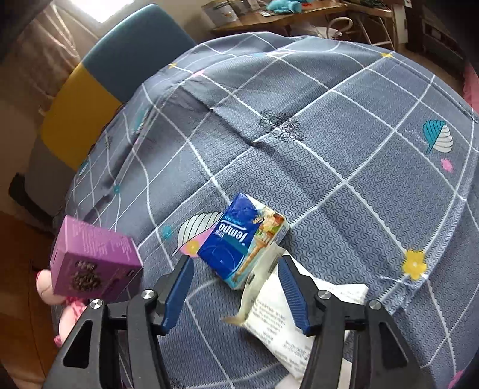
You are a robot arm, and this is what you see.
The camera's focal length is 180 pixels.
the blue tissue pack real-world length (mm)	71
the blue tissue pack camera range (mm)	151
